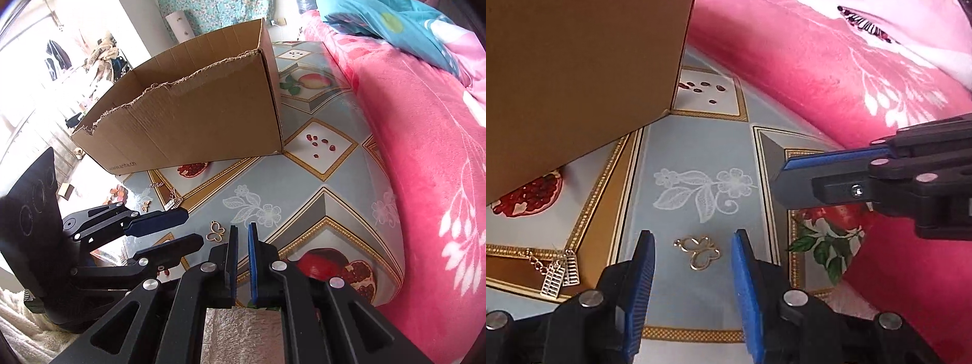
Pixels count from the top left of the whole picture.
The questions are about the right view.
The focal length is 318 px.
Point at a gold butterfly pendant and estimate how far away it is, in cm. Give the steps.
Location: (697, 253)
Endpoints: (687, 236), (710, 265)
Size in pixels = √((710 - 687)² + (265 - 236)²) = 37 px
Actual size ≈ 1.8 cm
Depth = focal length · actual size / size in pixels = 318 · 1.8 / 37 = 15.5 cm
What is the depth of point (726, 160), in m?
0.196
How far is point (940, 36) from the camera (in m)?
0.363
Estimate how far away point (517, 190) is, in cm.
15.1
